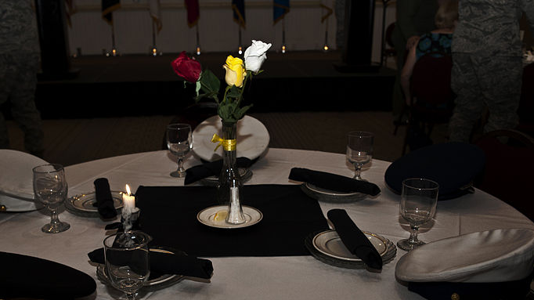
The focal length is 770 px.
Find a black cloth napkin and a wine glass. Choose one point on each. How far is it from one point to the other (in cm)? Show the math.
Black cloth napkin: at (229, 241), depth ≈ 163.4 cm
Wine glass: at (128, 272), depth ≈ 133.0 cm
Offset across the image ≈ 17.5 cm
Depth offset = 163.4 − 133.0 = 30.4 cm
Total distance = √(offset across the image² + depth offset²) = √(17.5² + 30.4²) = 35.1 cm
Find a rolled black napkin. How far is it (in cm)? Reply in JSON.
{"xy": [169, 264], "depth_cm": 142.8}
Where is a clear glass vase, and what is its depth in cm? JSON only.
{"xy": [230, 176], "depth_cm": 169.0}
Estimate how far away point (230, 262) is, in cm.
154.3
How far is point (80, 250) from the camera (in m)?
1.60
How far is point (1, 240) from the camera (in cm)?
163.8
